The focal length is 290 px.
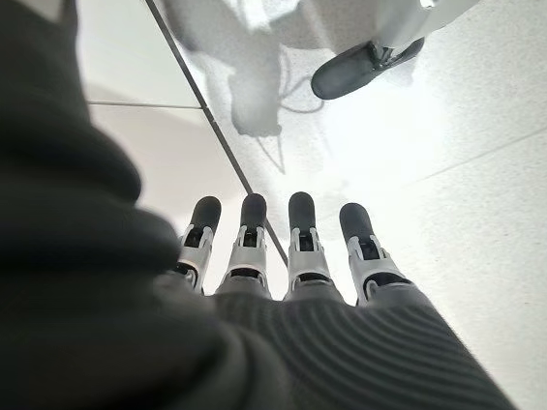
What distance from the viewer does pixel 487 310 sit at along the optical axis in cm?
56.3

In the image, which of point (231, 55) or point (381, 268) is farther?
point (231, 55)

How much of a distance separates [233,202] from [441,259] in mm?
406

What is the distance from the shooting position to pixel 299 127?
53.7 cm

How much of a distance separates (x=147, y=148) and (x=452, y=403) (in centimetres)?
31.1

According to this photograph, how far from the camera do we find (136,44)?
358 millimetres

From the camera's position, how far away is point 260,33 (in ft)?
1.66

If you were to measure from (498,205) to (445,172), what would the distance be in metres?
0.10

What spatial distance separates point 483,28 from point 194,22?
0.47 meters

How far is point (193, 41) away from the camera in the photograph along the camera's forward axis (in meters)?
0.52

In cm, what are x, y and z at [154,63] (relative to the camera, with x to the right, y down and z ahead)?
(-16.1, -19.2, 37.8)

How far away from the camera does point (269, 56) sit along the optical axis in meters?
0.51

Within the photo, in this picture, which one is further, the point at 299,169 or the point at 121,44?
the point at 299,169

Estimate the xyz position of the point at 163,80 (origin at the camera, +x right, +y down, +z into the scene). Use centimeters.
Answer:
(-15.0, -16.9, 38.1)

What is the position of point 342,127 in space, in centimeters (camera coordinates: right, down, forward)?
(12.2, -14.0, 52.6)

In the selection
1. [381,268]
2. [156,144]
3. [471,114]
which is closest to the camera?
[381,268]

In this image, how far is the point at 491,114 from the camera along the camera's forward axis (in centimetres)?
48.0

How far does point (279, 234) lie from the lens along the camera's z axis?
1.936 feet

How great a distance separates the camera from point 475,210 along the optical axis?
0.52 meters

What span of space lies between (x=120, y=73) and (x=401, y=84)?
426mm

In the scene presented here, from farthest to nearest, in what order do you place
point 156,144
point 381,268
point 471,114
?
point 471,114
point 156,144
point 381,268

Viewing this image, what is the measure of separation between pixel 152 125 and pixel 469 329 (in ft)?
2.19

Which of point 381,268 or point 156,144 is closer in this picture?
point 381,268
